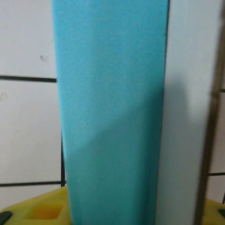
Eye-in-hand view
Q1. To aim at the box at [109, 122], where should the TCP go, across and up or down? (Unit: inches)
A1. Jog 0.1 inches to the left and 1.9 inches up.

